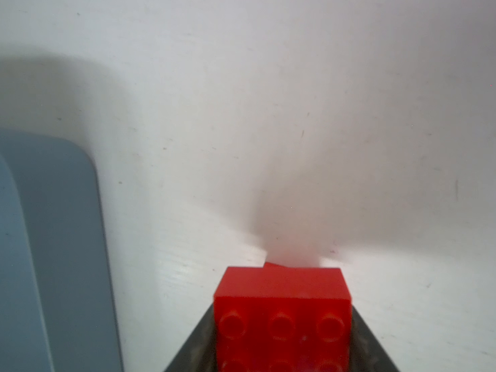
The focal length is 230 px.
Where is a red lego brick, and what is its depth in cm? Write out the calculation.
Position in the image: (281, 309)
Edge pixels: (217, 327), (350, 327)
Size in pixels = 350 - 217 = 133 px
Real size ≈ 4.1 cm
Depth = focal length · real size / size in pixels = 230 · 4.1 / 133 = 7.1 cm
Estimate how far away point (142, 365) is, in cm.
15.2
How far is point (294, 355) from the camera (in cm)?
7.2
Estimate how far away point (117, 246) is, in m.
0.14
